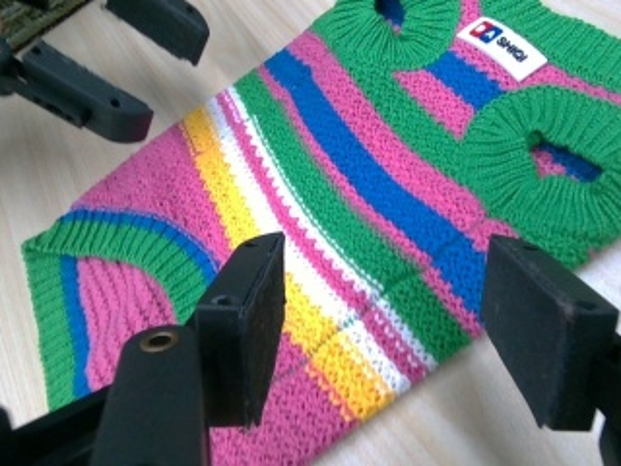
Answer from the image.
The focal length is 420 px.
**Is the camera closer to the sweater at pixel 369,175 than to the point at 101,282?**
yes

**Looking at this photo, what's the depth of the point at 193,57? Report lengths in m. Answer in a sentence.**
The point at 193,57 has a depth from the camera of 0.189 meters.

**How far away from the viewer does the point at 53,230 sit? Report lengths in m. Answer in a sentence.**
The point at 53,230 sits 0.208 meters from the camera.

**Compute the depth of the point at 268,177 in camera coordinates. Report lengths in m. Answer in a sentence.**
From the viewpoint of this photo, the point at 268,177 is 0.182 meters away.

